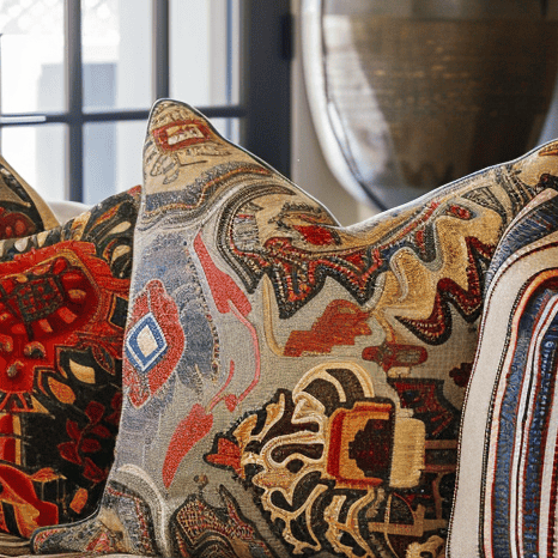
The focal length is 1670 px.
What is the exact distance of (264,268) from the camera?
1.66 metres

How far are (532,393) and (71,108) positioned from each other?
7.82 ft

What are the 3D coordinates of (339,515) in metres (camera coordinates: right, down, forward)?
(0.06, 0.22, 1.57)

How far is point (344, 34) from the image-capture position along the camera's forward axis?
3.51m

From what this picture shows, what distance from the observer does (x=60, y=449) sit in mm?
1808

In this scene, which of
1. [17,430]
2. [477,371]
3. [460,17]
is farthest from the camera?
[460,17]

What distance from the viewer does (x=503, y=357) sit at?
4.77ft

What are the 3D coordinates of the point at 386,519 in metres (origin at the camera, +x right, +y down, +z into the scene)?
(0.10, 0.23, 1.55)

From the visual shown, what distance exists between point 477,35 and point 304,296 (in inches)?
75.4

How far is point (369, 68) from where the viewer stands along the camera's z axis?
349 centimetres

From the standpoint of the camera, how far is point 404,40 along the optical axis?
3.44 metres

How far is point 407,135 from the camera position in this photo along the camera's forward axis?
11.4ft

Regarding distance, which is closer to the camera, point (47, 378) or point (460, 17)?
point (47, 378)

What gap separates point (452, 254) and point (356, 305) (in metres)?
0.11

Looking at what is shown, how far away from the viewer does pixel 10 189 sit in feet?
6.90

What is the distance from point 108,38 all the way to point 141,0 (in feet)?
0.41

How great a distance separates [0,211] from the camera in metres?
2.07

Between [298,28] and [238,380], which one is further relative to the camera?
[298,28]

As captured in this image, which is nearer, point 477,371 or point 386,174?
point 477,371

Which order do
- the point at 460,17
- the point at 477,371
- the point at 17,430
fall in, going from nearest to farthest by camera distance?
the point at 477,371
the point at 17,430
the point at 460,17

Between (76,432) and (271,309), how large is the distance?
1.00ft

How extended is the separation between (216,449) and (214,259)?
200mm

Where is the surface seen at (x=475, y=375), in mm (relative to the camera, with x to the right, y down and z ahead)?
(178, 87, 1499)
